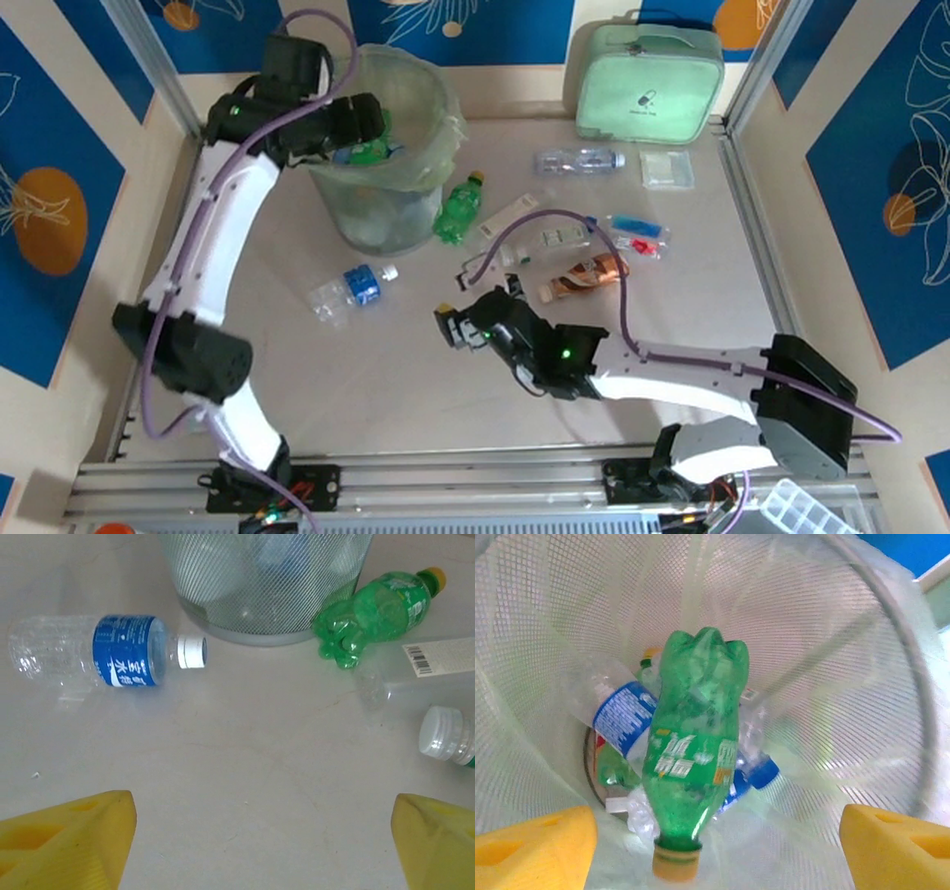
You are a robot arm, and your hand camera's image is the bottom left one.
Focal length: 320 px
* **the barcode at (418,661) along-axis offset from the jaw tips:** 0.167 m.
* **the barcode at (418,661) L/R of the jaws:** Right.
